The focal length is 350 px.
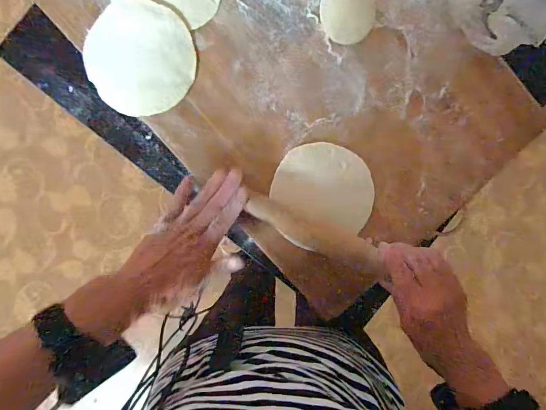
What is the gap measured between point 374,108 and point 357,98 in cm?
2.5

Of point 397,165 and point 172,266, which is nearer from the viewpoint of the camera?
point 172,266

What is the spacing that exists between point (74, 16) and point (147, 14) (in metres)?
0.086

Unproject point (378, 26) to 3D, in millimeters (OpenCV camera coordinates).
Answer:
(133, -223, 423)

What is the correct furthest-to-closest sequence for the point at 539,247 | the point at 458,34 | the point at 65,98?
the point at 65,98, the point at 458,34, the point at 539,247

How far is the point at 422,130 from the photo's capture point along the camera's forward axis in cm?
43.1

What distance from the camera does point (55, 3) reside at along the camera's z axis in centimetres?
44.9

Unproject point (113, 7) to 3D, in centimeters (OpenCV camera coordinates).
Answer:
(-18.9, -23.8, 44.9)

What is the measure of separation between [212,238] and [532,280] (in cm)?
36.2

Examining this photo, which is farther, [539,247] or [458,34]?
[458,34]

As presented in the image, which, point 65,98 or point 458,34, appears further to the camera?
point 65,98

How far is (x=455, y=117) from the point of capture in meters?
0.426

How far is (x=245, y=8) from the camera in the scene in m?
0.438

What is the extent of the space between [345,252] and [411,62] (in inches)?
10.09

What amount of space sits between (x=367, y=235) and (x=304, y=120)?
0.548 feet

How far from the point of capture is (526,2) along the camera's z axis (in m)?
0.368

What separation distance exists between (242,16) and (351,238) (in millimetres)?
308

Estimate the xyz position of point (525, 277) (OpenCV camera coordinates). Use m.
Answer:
(0.285, 0.082, 0.364)

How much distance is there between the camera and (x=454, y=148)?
16.90 inches

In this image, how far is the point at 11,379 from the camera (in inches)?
12.61

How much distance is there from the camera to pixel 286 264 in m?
0.445

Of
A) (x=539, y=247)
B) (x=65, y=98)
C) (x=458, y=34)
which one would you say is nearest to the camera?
(x=539, y=247)

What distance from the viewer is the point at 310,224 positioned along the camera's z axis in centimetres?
44.4
